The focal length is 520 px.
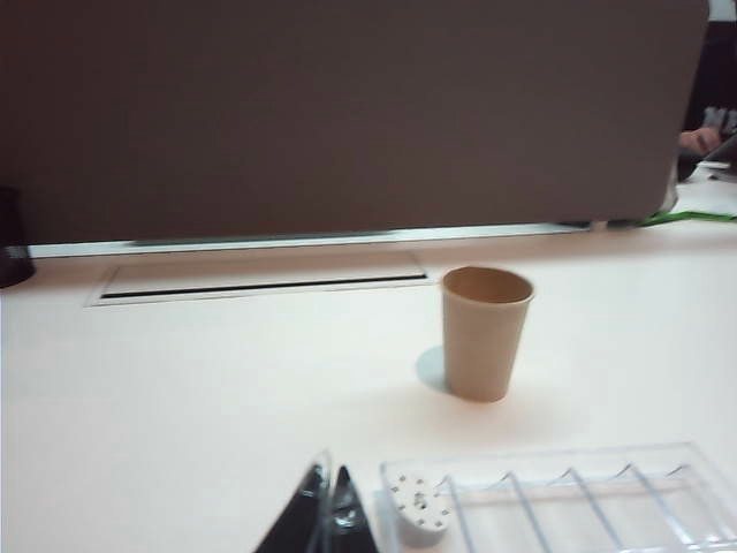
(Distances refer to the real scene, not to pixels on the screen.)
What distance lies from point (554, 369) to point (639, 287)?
238 mm

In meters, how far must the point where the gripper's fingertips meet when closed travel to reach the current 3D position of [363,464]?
0.27

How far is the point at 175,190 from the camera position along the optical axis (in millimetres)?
667

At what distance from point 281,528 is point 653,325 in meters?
0.55

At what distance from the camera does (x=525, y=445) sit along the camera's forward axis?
0.37 metres

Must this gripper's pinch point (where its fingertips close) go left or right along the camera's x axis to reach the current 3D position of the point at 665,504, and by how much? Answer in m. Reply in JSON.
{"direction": "right", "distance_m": 0.186}

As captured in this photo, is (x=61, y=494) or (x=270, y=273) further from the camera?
(x=270, y=273)

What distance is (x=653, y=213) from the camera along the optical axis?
2.693ft

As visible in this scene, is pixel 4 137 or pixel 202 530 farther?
pixel 4 137

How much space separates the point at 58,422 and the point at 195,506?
147 mm

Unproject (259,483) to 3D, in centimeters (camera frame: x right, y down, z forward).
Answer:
(-7.6, 13.1, 33.6)

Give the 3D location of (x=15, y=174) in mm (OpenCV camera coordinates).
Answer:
(-432, -123, 624)

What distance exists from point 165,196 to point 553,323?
1.618 ft

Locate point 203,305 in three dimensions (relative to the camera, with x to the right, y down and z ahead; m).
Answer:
(-0.189, 0.030, 0.566)

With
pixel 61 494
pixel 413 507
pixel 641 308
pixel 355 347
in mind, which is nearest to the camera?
pixel 413 507

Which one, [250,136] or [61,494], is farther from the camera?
[250,136]

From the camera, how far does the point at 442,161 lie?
71.7cm

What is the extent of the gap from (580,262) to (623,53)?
28.3 cm

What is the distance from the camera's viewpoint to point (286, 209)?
0.70m

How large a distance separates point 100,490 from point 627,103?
0.76 m

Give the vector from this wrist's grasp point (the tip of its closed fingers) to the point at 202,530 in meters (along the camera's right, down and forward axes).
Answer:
(-0.092, 0.108, 0.208)

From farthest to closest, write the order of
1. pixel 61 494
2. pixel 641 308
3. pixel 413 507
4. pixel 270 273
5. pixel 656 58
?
pixel 656 58
pixel 270 273
pixel 641 308
pixel 61 494
pixel 413 507

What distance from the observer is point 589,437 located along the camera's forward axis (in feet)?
1.25

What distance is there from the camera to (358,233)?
771 mm

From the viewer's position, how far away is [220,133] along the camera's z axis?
25.46 inches

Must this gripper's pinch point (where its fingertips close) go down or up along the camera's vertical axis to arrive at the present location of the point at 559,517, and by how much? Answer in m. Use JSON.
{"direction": "down", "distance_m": 0.105}

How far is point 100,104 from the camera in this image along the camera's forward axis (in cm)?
60.8
